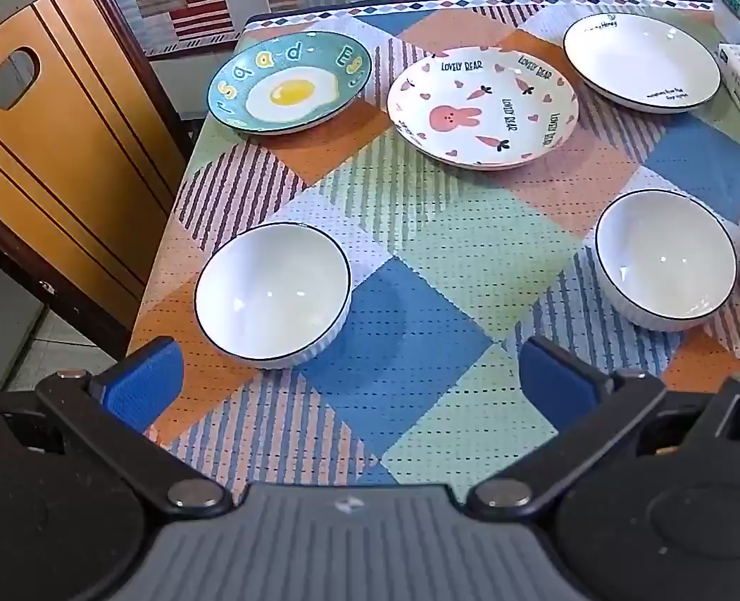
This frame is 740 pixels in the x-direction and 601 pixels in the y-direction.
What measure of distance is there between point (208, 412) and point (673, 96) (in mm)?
578

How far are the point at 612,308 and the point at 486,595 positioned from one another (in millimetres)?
390

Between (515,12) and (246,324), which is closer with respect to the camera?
(246,324)

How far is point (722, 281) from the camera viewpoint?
0.334 meters

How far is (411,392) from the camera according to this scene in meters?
0.385

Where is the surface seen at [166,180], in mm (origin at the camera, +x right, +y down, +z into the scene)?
(-321, -183, 769)

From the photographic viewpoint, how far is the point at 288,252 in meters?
0.415

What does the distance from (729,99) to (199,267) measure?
0.631 metres

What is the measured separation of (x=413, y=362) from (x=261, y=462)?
136 mm

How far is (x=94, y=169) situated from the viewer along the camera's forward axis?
0.626m

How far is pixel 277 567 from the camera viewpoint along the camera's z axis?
5.4cm

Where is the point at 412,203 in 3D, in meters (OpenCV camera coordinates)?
(0.039, -0.089, 0.478)

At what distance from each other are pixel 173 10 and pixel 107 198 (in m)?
1.041

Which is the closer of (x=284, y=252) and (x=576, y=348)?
(x=576, y=348)

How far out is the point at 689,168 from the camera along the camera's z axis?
45.3 centimetres

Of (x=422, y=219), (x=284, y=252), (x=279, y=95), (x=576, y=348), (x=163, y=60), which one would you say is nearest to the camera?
(x=576, y=348)

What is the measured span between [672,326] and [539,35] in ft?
1.471

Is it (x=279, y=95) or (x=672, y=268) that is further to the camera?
(x=279, y=95)

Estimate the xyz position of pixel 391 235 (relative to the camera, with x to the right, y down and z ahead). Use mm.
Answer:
(19, -57, 462)

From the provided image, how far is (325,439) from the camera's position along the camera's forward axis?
14.72 inches

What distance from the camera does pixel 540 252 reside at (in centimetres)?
43.2

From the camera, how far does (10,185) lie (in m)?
0.488

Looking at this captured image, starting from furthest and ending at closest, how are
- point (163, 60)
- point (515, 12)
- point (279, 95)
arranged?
point (163, 60) → point (515, 12) → point (279, 95)
